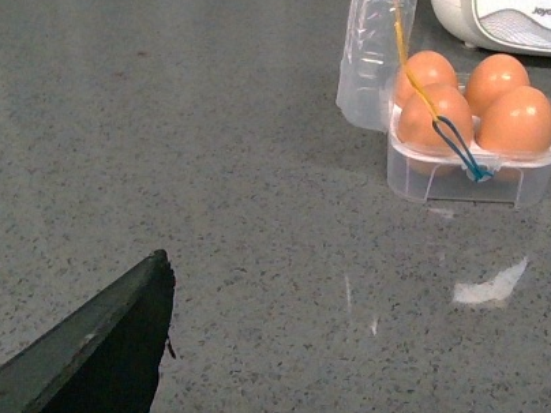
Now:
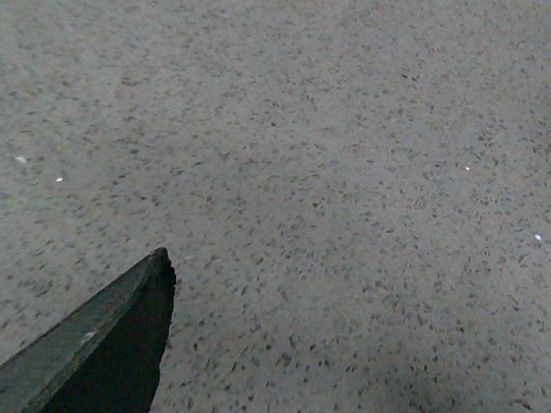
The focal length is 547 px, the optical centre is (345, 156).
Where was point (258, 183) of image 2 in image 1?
[57, 182]
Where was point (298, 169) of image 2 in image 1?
[89, 171]
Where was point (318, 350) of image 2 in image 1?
[90, 263]
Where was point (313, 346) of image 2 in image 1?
[86, 261]
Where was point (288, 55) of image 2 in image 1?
[92, 112]
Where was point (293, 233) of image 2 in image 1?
[81, 205]
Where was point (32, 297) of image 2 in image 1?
out of view
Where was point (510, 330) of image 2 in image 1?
[238, 233]
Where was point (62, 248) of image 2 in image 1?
out of view
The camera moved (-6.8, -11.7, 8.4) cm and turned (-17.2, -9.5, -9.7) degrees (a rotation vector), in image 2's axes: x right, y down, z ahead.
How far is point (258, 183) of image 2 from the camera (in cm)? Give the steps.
Match in image 1: (57, 182)
Lens distortion: small
Corrected for the turn = (57, 182) rotated by (17.2, 9.5, 9.7) degrees = (169, -22)
Parallax in y = -22 - 183 = -205 px
Pixels from centre = -22 - 156 = -178 px
Depth = (focal length · move down - pixels from centre · move ahead) / parallax = (547 · (-11.7) - (-178) · 8.4) / (-205) = (-6399.9 - (-1495.2)) / (-205) = -4904.7 / (-205) = 23.9 cm
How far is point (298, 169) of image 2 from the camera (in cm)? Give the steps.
Match in image 1: (89, 171)
Lens distortion: small
Corrected for the turn = (89, 171) rotated by (17.2, 9.5, 9.7) degrees = (198, -28)
Parallax in y = -28 - 169 = -197 px
Pixels from centre = -28 - 156 = -184 px
Depth = (focal length · move down - pixels from centre · move ahead) / parallax = (547 · (-11.7) - (-184) · 8.4) / (-197) = (-6399.9 - (-1545.6)) / (-197) = -4854.3 / (-197) = 24.6 cm
